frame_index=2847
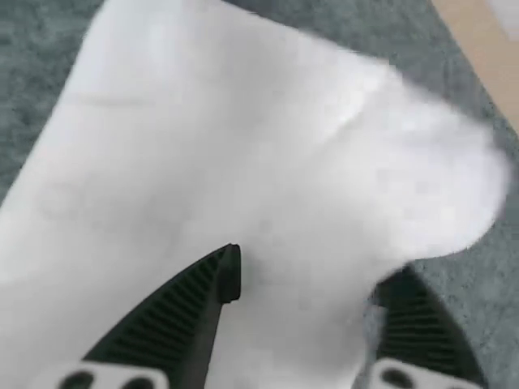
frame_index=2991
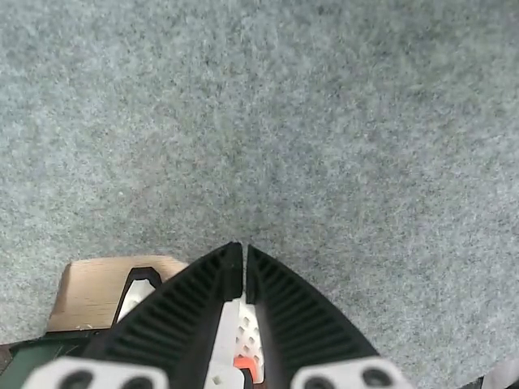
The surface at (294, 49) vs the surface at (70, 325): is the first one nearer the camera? yes
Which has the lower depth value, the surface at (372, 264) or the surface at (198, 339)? surface at (198, 339)
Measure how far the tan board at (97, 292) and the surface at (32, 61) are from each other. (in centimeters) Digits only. 14.6
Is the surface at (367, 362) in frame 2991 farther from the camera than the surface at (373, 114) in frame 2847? no
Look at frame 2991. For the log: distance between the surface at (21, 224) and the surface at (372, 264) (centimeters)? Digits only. 21.2
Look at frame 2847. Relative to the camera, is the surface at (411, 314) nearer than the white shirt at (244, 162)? yes
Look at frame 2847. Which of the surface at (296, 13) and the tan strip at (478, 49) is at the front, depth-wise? surface at (296, 13)
